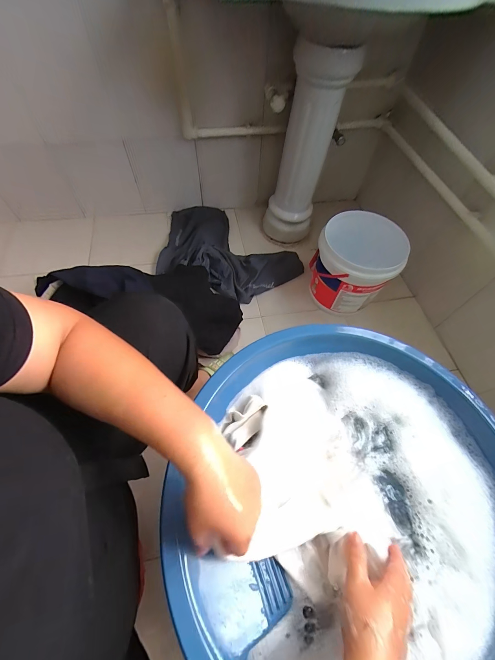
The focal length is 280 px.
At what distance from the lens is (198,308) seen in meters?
0.766

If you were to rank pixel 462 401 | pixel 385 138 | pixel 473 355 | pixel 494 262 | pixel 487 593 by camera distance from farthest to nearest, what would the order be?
pixel 385 138 → pixel 473 355 → pixel 494 262 → pixel 462 401 → pixel 487 593

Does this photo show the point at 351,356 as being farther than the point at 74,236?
No

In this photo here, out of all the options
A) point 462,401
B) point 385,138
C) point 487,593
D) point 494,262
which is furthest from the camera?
point 385,138

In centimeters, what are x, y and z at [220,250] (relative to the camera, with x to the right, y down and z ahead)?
(-10.1, -29.2, 102.6)

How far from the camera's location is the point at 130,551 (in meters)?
0.332

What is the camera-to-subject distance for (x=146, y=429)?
263 millimetres

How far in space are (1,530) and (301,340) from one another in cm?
40.1

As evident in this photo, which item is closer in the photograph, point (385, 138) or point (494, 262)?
point (494, 262)

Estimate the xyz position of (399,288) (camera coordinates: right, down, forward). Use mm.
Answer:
(567, -153, 1039)

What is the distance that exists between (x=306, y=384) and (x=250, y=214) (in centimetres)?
91.4

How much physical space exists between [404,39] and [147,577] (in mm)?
1558

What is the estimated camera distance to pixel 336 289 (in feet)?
2.895

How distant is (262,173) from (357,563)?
51.70 inches

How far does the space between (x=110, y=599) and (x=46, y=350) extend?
240mm

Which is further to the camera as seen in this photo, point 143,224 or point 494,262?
point 143,224

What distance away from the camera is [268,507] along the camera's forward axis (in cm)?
33.9

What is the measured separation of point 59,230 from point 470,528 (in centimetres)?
163.4

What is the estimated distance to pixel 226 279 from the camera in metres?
1.023

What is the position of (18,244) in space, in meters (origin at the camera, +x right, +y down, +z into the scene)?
(-1.063, -0.396, 1.290)

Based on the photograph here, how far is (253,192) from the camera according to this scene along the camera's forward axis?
4.618ft

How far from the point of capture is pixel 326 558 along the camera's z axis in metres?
0.355

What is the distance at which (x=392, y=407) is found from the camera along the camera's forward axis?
460mm
